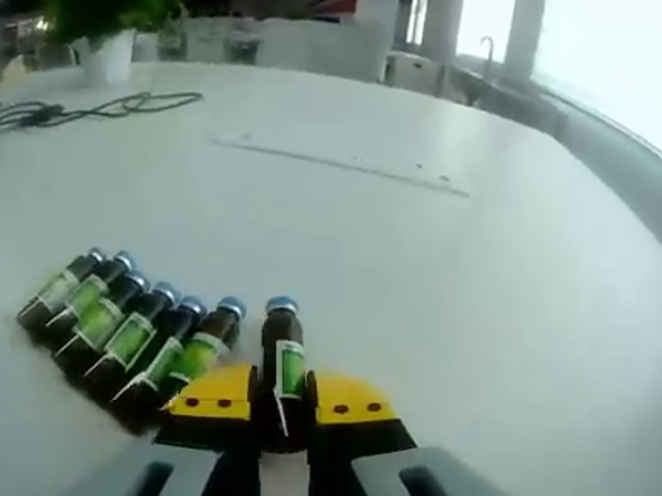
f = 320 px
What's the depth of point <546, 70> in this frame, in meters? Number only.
1.321
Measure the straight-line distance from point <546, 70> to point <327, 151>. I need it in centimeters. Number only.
180.9
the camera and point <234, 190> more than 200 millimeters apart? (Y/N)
Y
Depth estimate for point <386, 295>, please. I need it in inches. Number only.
7.6
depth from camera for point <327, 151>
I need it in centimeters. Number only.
34.7
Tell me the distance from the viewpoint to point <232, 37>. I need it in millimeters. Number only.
2986
